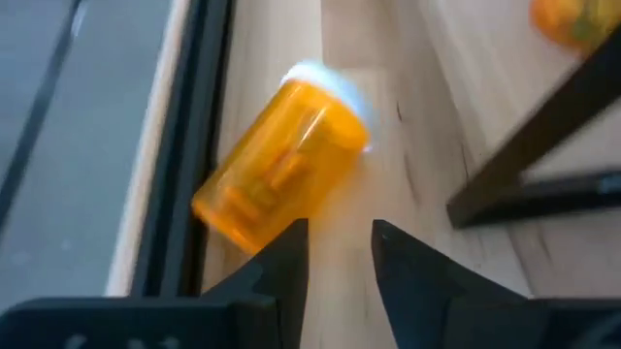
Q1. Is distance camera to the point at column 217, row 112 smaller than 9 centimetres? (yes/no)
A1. No.

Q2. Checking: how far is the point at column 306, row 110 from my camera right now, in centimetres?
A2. 10.8 centimetres.

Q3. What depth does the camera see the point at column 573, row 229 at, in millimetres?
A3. 126 millimetres.

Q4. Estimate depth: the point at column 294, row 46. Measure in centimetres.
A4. 17.4 centimetres.

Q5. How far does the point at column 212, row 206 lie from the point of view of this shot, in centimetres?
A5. 10.9 centimetres.

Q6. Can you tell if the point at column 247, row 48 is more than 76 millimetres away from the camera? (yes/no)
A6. Yes.

